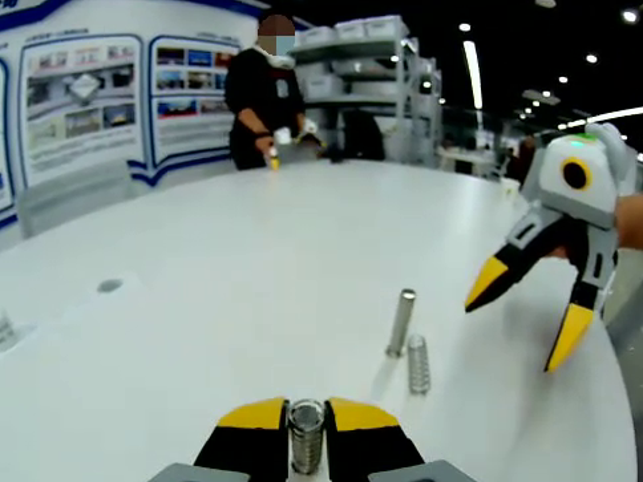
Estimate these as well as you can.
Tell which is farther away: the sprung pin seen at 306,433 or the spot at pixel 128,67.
The spot at pixel 128,67.

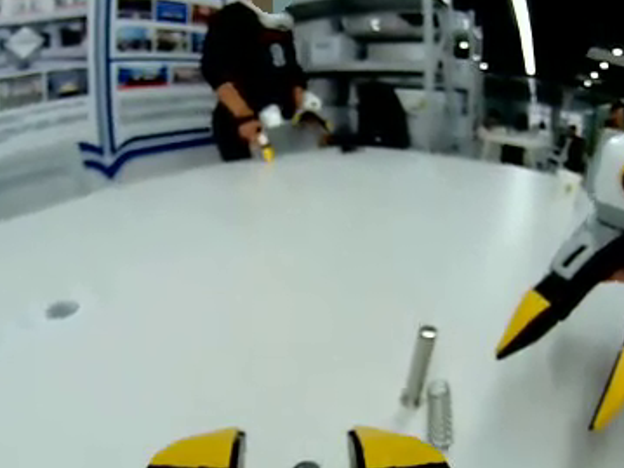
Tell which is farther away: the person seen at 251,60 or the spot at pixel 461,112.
The spot at pixel 461,112.

